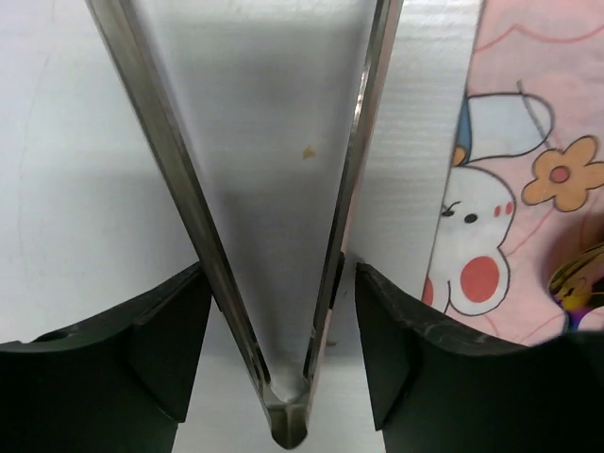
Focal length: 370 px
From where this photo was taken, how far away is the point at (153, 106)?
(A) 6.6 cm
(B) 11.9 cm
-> B
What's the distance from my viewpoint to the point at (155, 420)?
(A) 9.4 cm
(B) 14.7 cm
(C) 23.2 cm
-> A
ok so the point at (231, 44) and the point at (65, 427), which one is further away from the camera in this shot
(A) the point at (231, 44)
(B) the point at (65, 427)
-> A
